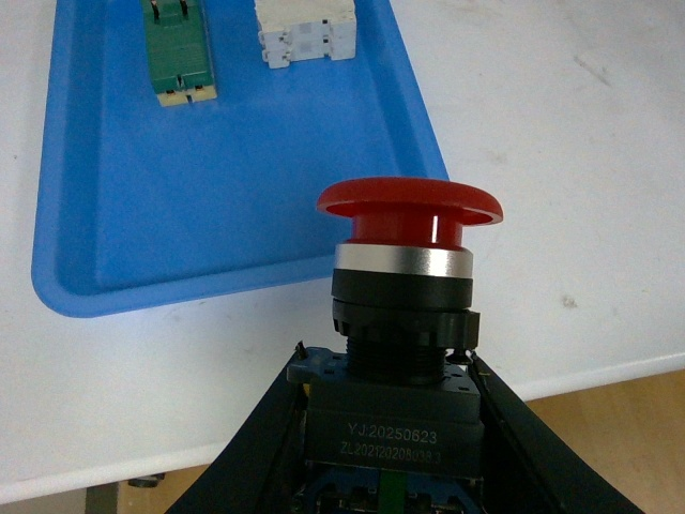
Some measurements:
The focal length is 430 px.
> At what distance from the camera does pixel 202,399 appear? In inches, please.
10.0 inches
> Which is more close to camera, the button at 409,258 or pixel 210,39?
The button at 409,258
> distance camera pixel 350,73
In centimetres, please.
34.9 centimetres
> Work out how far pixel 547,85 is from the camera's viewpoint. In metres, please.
0.354 metres
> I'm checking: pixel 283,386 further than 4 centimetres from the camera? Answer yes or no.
Yes
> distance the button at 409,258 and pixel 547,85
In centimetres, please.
35.1 centimetres
